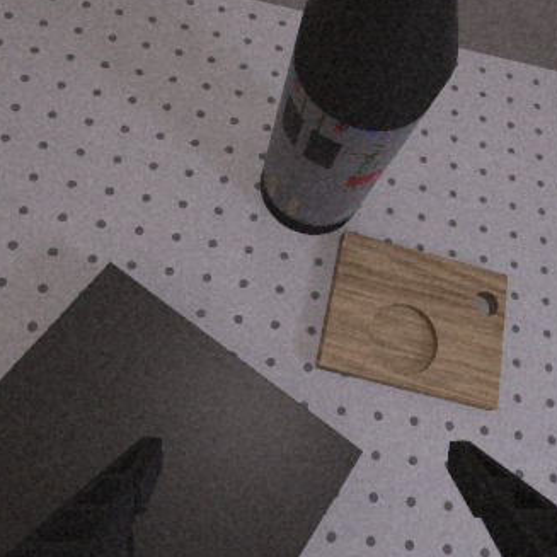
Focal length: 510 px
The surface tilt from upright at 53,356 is 90 deg.
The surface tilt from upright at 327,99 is 0 deg.
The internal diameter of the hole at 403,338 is 43 millimeters.
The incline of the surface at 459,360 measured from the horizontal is 0 deg.
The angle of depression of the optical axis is 70 deg.
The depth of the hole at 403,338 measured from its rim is 6 millimeters.
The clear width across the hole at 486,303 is 16 millimeters.
